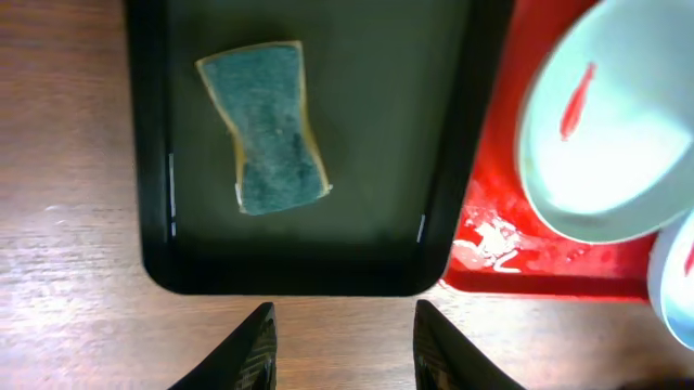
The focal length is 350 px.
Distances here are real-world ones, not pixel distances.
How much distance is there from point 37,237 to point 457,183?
26.9 cm

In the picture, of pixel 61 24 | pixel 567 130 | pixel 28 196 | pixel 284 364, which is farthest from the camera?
pixel 284 364

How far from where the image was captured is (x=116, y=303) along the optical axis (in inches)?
9.71

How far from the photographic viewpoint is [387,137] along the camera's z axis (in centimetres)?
23.3

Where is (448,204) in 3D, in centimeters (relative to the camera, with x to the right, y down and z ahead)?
(6.7, 0.6, 23.4)

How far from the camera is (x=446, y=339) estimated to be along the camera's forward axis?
0.070m

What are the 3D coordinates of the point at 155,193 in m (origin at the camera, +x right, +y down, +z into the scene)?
(-0.111, -0.001, 0.202)

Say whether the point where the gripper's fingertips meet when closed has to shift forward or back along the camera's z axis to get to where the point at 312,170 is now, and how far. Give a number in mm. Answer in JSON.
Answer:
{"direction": "forward", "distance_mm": 110}

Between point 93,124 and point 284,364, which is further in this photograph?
point 284,364

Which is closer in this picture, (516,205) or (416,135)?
(416,135)

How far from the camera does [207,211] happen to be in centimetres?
23.0

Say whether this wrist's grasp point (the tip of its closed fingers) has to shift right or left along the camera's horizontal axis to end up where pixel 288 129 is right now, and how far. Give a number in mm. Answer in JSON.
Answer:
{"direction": "left", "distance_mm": 32}

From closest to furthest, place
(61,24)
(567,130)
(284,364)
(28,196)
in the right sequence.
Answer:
(61,24)
(28,196)
(567,130)
(284,364)

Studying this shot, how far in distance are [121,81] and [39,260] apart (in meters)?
0.132

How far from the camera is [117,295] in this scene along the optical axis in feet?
0.802

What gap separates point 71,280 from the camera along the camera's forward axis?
0.769 ft

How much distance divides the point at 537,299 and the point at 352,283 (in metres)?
0.181

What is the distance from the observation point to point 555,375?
35.4 cm

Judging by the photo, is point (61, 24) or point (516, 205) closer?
point (61, 24)

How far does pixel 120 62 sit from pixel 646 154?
1.219ft

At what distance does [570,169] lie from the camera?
0.266 m

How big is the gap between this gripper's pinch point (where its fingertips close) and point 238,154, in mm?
142

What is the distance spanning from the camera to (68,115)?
0.658 ft

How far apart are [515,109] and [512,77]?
0.022m

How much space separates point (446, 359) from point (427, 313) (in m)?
0.018

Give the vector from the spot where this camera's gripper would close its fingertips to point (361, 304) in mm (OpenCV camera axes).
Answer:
(12, 53, 185)

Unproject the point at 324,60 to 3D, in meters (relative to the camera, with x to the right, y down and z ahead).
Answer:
(-0.014, -0.081, 0.210)
